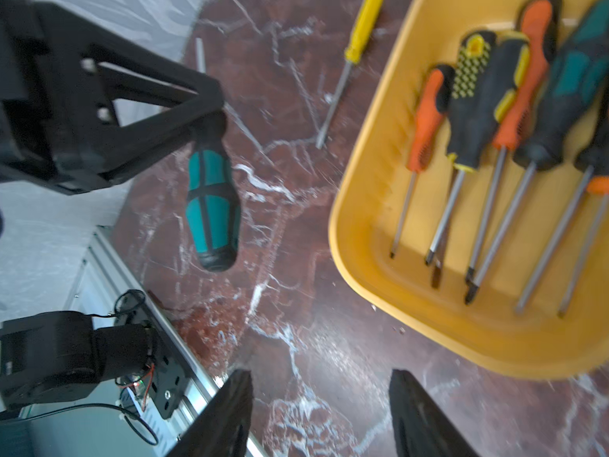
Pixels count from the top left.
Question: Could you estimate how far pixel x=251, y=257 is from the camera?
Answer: 0.33 m

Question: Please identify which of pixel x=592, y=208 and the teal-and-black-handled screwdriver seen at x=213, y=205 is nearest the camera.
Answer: the teal-and-black-handled screwdriver seen at x=213, y=205

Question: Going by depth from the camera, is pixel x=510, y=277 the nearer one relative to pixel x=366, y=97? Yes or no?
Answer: yes

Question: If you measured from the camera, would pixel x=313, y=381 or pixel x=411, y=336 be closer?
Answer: pixel x=411, y=336

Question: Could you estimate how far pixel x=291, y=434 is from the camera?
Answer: 0.26 m

